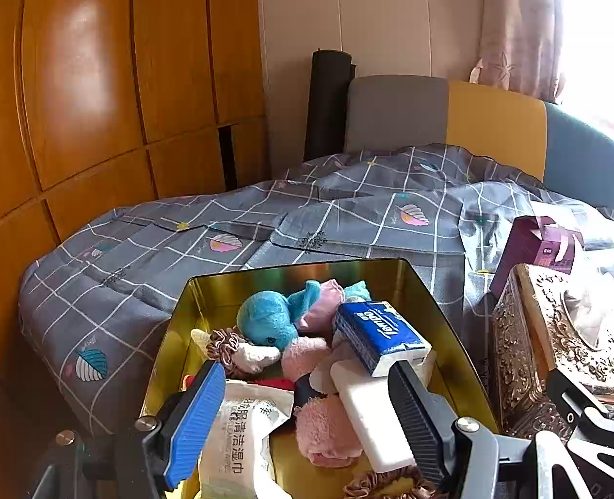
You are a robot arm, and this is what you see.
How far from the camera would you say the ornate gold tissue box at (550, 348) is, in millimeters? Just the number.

156

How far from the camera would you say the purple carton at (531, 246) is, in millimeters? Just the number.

284

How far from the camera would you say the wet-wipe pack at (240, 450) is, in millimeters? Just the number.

161

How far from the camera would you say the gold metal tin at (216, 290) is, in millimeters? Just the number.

358

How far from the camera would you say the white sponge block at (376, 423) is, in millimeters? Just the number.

167

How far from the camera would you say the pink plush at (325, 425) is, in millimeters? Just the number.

186

